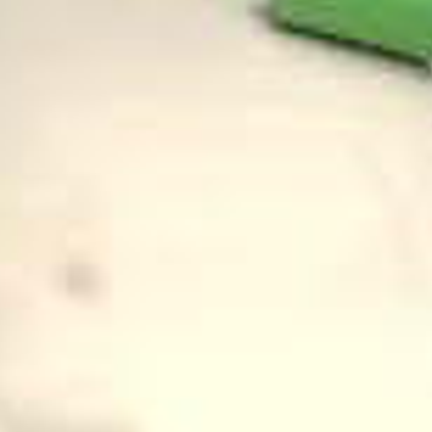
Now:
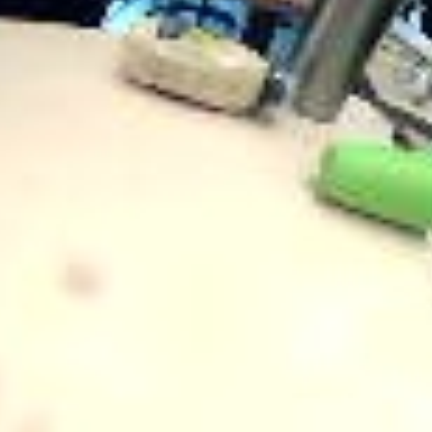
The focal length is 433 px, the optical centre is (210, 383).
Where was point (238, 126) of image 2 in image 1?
out of view
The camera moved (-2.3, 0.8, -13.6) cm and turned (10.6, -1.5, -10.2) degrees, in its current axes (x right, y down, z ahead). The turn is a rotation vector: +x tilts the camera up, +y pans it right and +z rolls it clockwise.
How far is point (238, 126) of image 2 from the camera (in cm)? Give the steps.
Match in image 1: out of view, so can't triangulate
Estimated depth ≈ 41.1 cm
